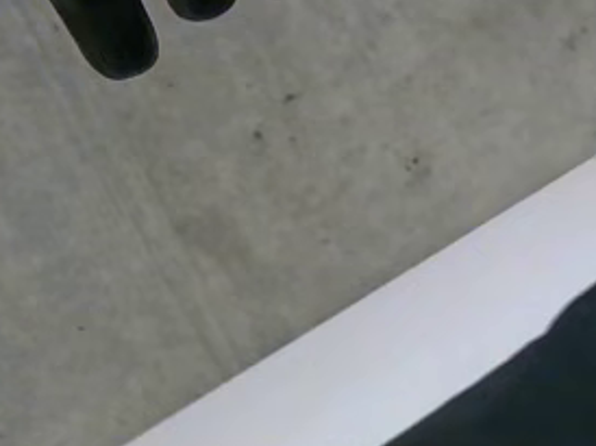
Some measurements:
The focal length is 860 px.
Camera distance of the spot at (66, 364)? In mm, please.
Around 626 millimetres.

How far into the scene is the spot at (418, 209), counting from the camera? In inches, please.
The spot at (418, 209) sits about 28.3 inches away.

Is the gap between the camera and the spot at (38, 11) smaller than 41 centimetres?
no

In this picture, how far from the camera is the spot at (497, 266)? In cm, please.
That's 60.2 centimetres.

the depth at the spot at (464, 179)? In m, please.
It's 0.735 metres away.

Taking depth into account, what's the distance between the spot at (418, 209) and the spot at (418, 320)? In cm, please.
It comes to 16.5 centimetres.

